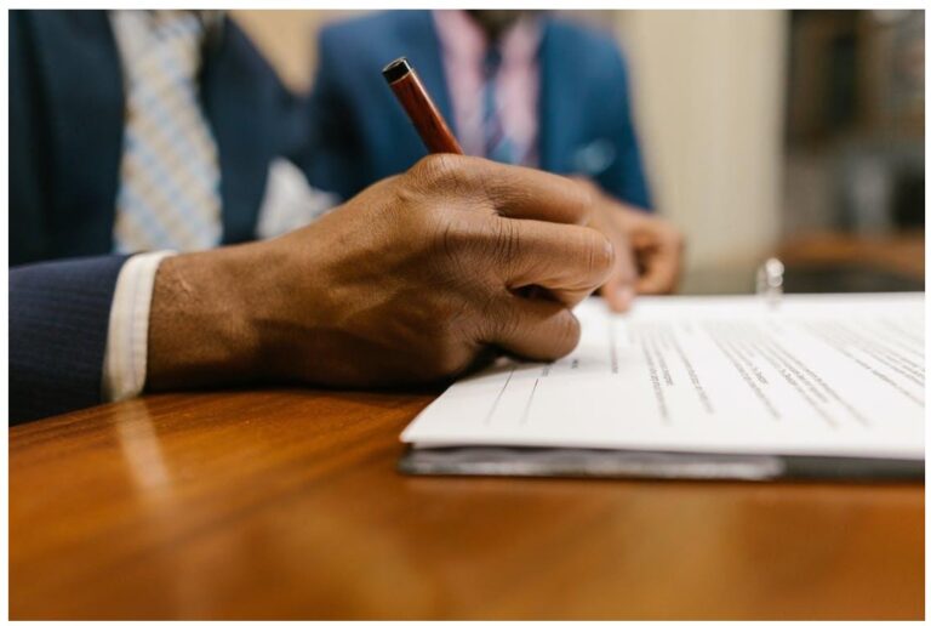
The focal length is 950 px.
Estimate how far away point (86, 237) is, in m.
0.729
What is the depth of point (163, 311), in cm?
46.2
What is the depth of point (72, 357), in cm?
44.8
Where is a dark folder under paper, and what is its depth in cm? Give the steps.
Position in the image: (652, 465)
Edges: (401, 457), (921, 472)
Apparent span = √((921 − 401)² + (472 − 457)²) = 520 px
Actual span ≈ 17.9 cm
Depth = focal length × actual span / apparent span = 950 × 17.9 / 520 = 32.7 cm
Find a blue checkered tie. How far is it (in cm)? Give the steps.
Position in the image: (165, 137)
Edges: (158, 11), (170, 246)
Apparent span = √((170 − 158)² + (246 − 11)²) = 235 px
Actual span ≈ 20.2 cm
Depth = focal length × actual span / apparent span = 950 × 20.2 / 235 = 81.7 cm
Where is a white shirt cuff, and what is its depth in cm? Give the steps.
Position in the image: (130, 328)
Edges: (115, 400), (143, 254)
Apparent span = √((143 − 115)² + (400 − 254)²) = 149 px
Actual span ≈ 7.2 cm
Depth = focal length × actual span / apparent span = 950 × 7.2 / 149 = 45.9 cm
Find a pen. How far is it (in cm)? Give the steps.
Position in the image: (430, 125)
Edges: (392, 62), (544, 297)
Apparent span = √((544 − 392)² + (297 − 62)²) = 280 px
Actual span ≈ 13.0 cm
Depth = focal length × actual span / apparent span = 950 × 13.0 / 280 = 44.1 cm
